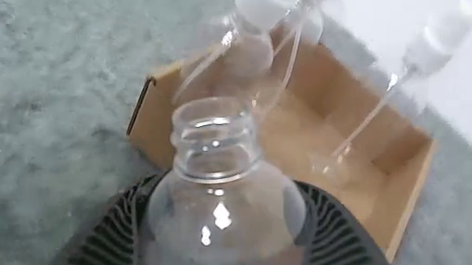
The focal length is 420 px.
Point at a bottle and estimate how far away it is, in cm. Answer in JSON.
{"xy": [225, 224], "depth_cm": 10.0}
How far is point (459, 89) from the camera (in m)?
0.400
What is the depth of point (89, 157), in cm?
23.5
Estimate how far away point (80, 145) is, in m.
0.238
